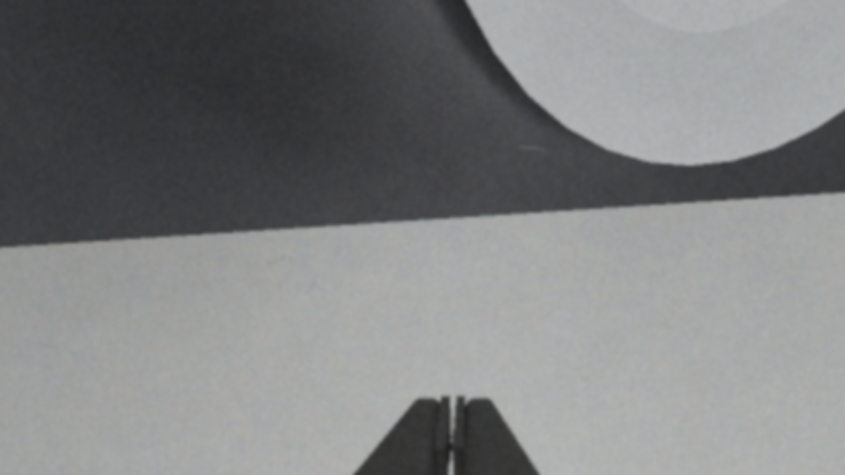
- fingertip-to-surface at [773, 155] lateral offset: 138 millimetres to the right
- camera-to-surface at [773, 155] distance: 250 millimetres
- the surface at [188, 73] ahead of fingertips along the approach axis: 93 millimetres
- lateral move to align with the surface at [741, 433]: 167 millimetres to the right
